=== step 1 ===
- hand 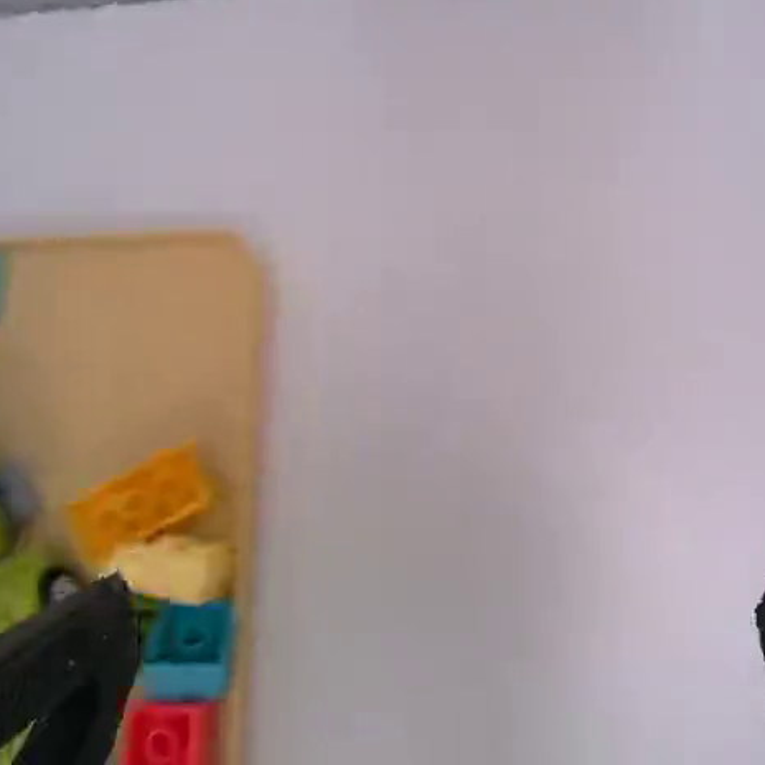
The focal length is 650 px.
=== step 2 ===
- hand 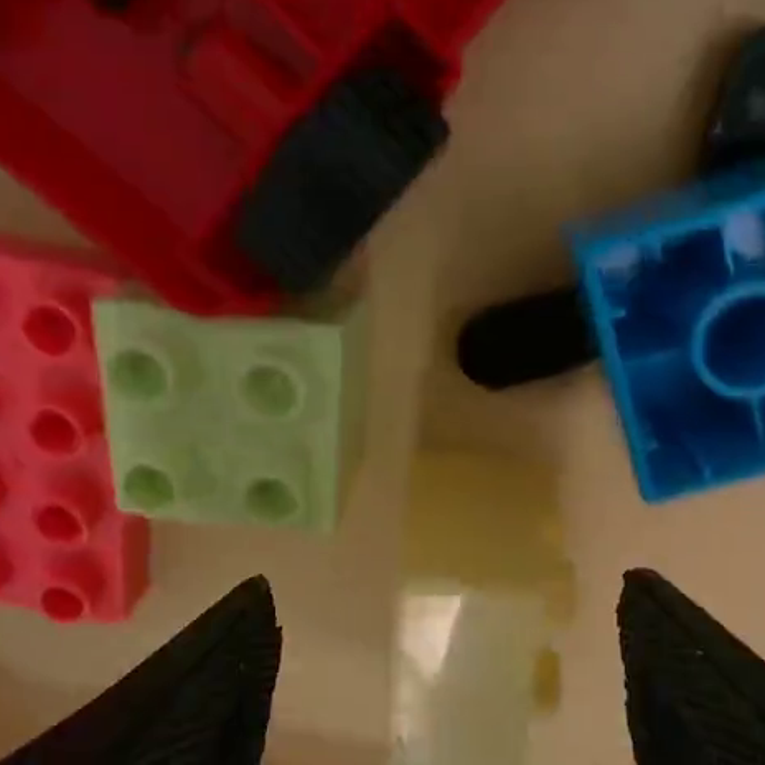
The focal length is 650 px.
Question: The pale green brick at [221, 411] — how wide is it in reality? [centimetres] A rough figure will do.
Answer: approximately 3 cm

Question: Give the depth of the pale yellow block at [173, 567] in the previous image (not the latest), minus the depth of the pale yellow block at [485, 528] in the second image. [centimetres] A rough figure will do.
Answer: 19 cm

